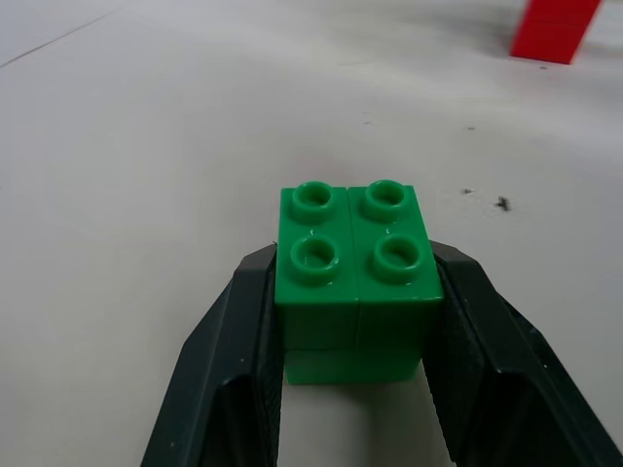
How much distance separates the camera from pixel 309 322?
0.075 m

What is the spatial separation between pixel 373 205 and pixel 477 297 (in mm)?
28

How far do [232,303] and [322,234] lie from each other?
22mm

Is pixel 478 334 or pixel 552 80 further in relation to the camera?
pixel 552 80

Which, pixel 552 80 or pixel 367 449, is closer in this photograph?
pixel 367 449

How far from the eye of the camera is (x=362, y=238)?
8.0 centimetres

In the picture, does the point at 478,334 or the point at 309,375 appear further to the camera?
the point at 309,375

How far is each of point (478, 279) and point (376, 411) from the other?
3.8cm

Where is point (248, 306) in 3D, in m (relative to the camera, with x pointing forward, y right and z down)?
(0.068, -0.011, 0.013)

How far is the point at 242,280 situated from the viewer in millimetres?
75

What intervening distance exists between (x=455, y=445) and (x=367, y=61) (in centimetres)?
19.2

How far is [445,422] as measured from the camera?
75 millimetres

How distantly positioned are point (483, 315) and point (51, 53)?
28.3cm

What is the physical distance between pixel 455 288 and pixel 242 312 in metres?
0.039

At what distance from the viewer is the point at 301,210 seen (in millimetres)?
82

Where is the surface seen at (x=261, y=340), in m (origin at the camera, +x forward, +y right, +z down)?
(0.062, -0.008, 0.017)

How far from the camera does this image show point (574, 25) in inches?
7.42

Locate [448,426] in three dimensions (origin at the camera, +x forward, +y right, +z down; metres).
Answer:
(0.073, 0.026, 0.037)

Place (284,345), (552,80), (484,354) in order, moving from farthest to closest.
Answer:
(552,80), (284,345), (484,354)

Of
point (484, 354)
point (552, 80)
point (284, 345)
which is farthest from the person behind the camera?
point (552, 80)

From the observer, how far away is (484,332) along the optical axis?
6.2 cm

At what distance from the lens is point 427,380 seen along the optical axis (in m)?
0.085

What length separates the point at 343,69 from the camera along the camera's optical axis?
0.668 ft
